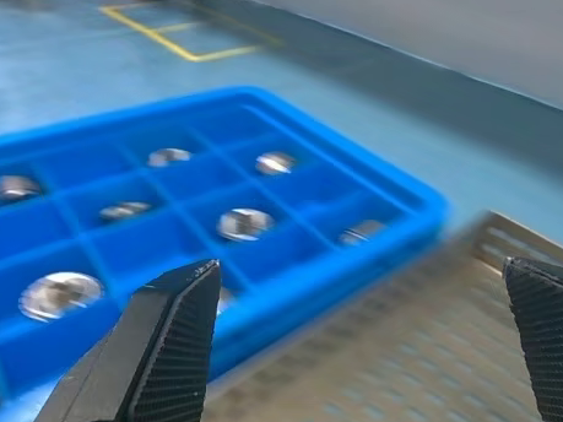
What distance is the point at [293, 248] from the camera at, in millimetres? 294 mm.
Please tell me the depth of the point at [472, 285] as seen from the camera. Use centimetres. 29.9 cm.
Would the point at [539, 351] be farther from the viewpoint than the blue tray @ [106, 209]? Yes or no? No.
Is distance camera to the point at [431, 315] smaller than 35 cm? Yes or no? Yes.
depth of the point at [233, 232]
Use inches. 12.1 in.
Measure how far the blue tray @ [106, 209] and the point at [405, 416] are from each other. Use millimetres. 220 mm.
